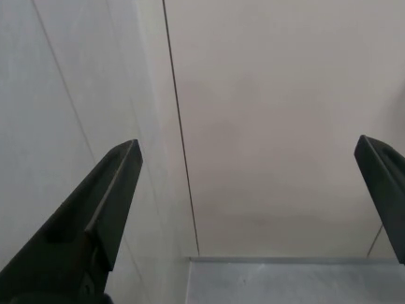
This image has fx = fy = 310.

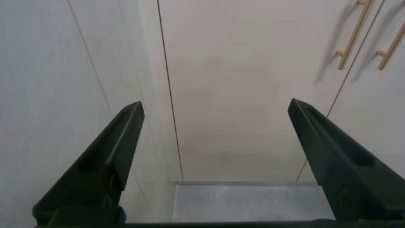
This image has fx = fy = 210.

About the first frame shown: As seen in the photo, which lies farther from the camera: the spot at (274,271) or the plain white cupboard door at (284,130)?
the spot at (274,271)
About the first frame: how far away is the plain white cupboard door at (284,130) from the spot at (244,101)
98 mm
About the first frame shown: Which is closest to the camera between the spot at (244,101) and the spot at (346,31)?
the spot at (346,31)
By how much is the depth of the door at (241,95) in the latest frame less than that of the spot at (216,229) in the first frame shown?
178 mm
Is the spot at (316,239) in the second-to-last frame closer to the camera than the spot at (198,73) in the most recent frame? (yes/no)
no
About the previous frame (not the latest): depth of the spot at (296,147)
584 mm
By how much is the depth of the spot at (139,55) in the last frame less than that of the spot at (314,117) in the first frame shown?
91 mm
